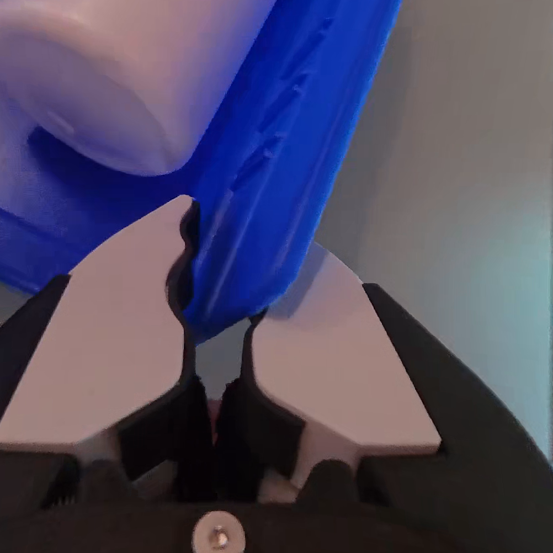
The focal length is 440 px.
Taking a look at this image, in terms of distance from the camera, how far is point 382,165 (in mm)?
280

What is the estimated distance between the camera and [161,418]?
7.1 cm

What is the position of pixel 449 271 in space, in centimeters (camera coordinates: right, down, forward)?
(10.7, -0.6, 30.1)

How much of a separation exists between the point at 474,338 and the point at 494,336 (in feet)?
0.060

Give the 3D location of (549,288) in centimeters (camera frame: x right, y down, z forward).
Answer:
(19.1, 0.5, 34.9)

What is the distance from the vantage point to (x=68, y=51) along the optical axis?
0.376 ft

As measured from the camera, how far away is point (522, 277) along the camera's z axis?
335mm

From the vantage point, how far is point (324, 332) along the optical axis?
8.6 centimetres

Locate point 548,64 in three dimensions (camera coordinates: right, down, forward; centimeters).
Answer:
(21.7, -17.5, 37.8)

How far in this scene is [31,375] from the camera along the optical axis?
0.232ft

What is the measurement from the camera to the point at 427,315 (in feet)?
0.944

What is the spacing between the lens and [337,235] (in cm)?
25.9

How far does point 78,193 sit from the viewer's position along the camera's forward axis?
18.4 cm
